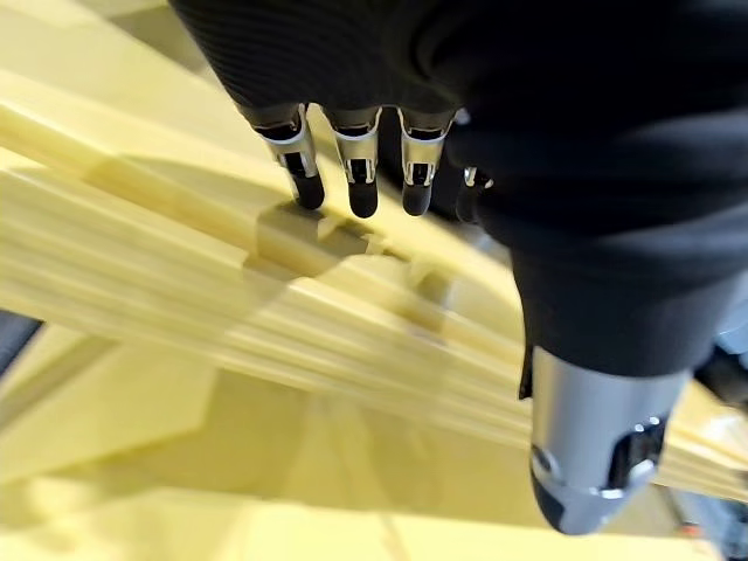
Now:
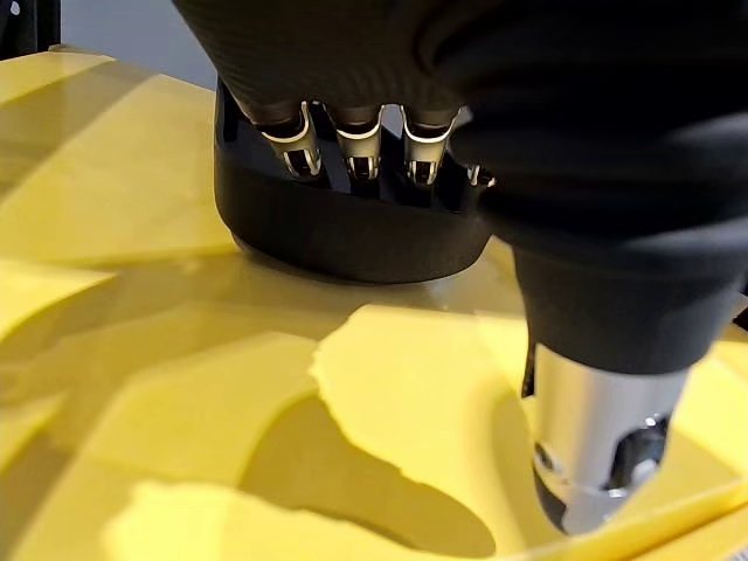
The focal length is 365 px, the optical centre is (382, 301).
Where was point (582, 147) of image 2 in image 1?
on the gripper
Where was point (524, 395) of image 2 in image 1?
on the gripper
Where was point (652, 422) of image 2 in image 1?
on the gripper
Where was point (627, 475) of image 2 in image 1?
on the gripper
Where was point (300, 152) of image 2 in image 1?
on the gripper
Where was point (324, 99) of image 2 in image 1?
on the gripper
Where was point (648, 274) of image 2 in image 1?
on the gripper
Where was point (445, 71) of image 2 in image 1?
on the gripper
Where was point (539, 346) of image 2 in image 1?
on the gripper
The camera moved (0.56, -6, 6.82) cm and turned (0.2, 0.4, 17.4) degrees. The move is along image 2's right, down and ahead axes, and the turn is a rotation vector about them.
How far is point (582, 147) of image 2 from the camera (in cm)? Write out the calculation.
Match in image 1: it moves with the camera, so can't triangulate
Estimated depth: about 4.8 cm
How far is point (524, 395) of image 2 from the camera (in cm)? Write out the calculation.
Match in image 1: it moves with the camera, so can't triangulate
Estimated depth: about 8.6 cm
